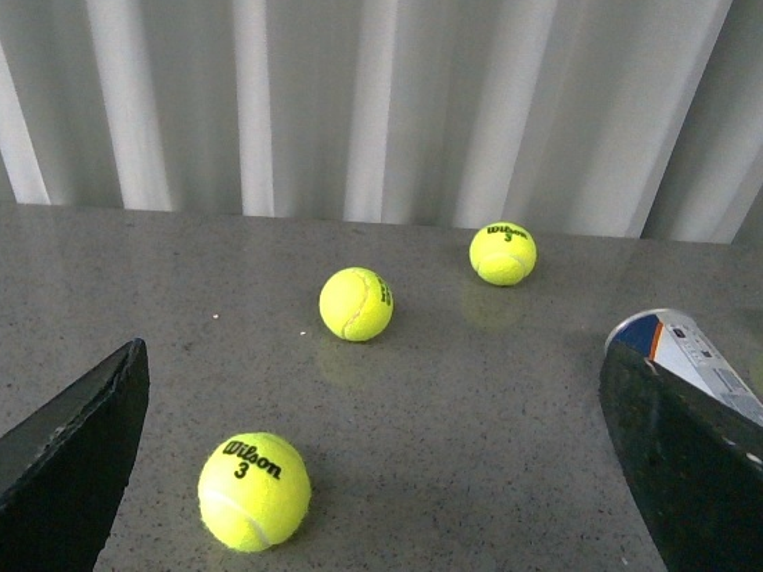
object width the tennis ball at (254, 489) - 2.6 inches
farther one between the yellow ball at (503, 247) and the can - The yellow ball
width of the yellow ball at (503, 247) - 2.7 inches
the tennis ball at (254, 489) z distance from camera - 12.4 inches
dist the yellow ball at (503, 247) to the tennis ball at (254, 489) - 14.7 inches
